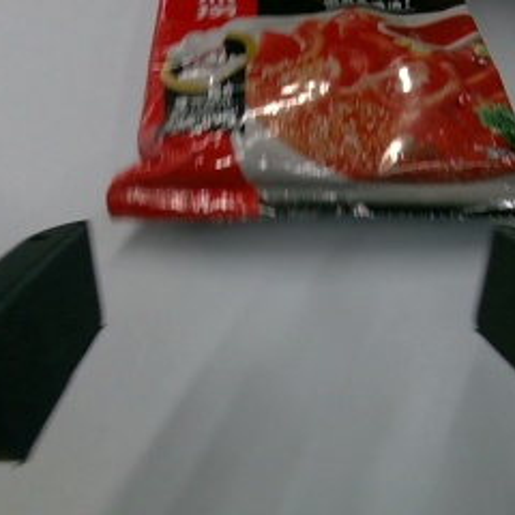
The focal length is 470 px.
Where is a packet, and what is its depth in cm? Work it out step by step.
Pixel: (329, 112)
Opposite edges: (144, 110), (511, 110)
Size in the image = 511 − 144 = 367 px
Real size ≈ 14.1 cm
Distance from the camera = focal length × real size ÷ size in the image = 470 × 14.1 ÷ 367 = 18.1 cm
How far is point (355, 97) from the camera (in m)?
0.18
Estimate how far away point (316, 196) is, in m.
0.16
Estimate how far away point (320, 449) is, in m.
0.13
